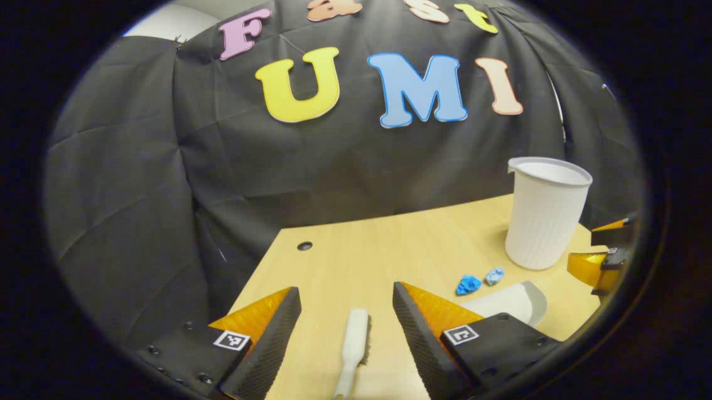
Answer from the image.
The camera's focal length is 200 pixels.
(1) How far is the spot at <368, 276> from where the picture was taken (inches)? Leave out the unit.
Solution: 18.2
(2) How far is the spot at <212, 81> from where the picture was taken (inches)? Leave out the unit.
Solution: 19.1
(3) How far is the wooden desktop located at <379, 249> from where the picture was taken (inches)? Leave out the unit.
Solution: 22.1
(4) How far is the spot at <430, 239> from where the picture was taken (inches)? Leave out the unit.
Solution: 22.1
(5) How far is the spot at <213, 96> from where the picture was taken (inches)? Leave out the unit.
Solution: 20.2
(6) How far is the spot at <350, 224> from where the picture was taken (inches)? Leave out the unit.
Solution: 28.8
